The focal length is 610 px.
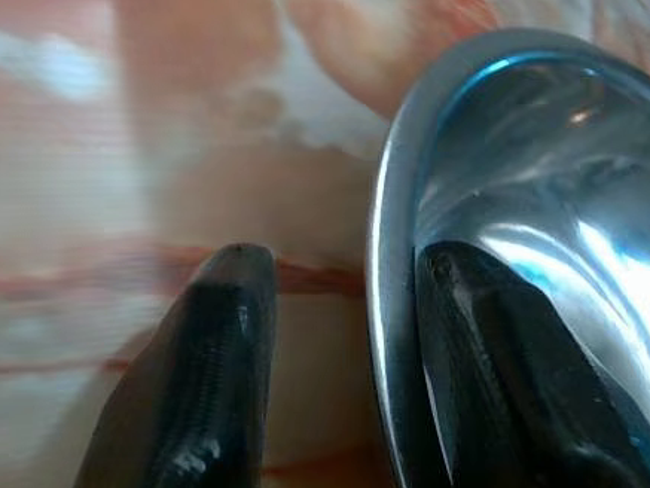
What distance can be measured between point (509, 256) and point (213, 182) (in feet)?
0.284

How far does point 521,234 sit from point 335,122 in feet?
0.207

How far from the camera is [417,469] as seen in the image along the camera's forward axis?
80mm

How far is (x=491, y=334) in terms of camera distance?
0.233 feet

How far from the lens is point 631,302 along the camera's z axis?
0.189 m

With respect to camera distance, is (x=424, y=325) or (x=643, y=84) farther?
(x=643, y=84)

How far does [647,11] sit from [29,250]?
0.343 m

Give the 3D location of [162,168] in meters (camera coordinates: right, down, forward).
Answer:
(-0.033, -0.016, 0.123)

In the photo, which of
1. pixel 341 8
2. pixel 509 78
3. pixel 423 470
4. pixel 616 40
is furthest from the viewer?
pixel 616 40

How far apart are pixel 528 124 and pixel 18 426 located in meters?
0.136

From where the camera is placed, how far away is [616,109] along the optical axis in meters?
0.166

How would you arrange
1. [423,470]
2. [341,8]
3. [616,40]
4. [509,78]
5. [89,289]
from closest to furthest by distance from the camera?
[423,470]
[89,289]
[509,78]
[341,8]
[616,40]

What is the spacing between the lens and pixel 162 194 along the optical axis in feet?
0.394

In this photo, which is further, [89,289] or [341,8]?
[341,8]

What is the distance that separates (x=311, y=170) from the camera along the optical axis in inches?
5.63

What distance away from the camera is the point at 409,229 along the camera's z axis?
101mm

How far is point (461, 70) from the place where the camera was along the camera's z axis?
0.133 meters

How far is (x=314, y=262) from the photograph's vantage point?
132 millimetres

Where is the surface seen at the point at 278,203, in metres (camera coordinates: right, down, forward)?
(-0.010, -0.009, 0.134)

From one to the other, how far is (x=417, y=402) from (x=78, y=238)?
0.065 m

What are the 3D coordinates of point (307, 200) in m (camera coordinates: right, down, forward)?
(-0.004, -0.010, 0.138)

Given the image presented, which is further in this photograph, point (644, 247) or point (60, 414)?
point (644, 247)

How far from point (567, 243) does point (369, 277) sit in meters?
0.108
